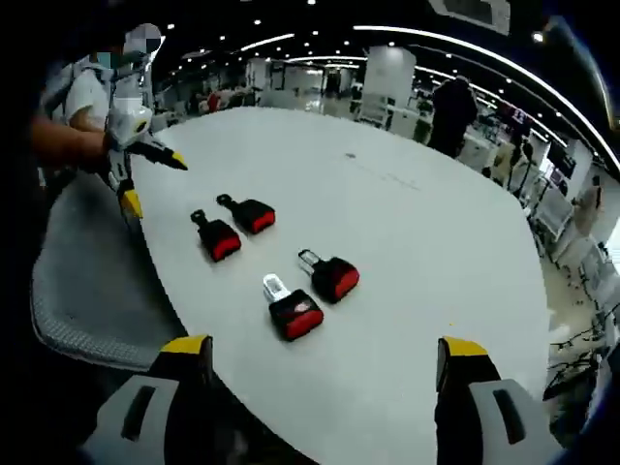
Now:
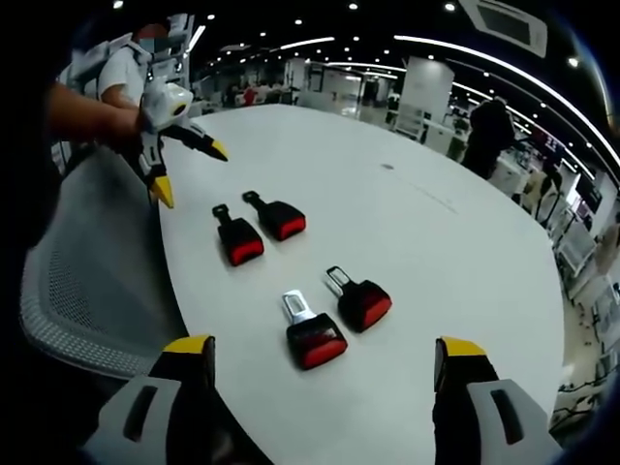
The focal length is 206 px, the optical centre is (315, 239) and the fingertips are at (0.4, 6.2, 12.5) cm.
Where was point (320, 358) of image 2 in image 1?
[301, 330]
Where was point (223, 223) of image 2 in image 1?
[201, 226]
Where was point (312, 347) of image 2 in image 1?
[293, 321]
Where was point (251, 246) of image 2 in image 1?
[229, 242]
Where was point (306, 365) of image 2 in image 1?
[289, 337]
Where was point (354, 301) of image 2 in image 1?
[325, 277]
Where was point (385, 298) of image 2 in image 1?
[353, 271]
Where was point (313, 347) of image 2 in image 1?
[294, 321]
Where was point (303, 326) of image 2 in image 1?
[282, 303]
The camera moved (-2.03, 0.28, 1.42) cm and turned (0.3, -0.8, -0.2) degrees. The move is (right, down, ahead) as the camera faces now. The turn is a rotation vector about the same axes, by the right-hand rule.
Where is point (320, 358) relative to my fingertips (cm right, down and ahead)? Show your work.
Same point in image 1: (301, 330)
Lens distortion: too large to triangulate
Depth ≈ 17.4 cm
Right of the camera ≈ 0.4 cm
Down from the camera ≈ 11.4 cm
Offset = (right, down, depth) - fingertips = (0.4, 11.4, 17.4) - (0.4, 6.2, 12.5) = (0.0, 5.2, 4.9) cm
Would the fingertips close on that exact spot? no
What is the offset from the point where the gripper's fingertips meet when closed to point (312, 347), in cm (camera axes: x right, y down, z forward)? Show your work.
Same point in image 1: (293, 321)
Lens distortion: too large to triangulate
Depth ≈ 17.5 cm
Right of the camera ≈ -0.3 cm
Down from the camera ≈ 10.1 cm
Offset = (right, down, depth) - fingertips = (-0.3, 10.1, 17.5) - (0.4, 6.2, 12.5) = (-0.7, 3.9, 5.0) cm
Would the fingertips close on that exact spot? no
